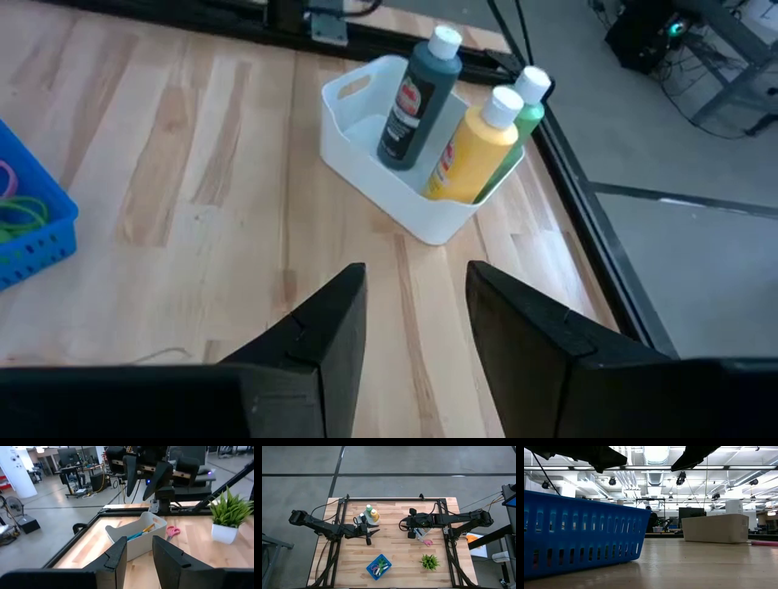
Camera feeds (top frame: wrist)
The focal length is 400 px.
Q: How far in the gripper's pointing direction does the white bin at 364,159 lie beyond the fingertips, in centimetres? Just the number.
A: 29.0
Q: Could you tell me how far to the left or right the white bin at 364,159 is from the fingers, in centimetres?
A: 3.3 to the left
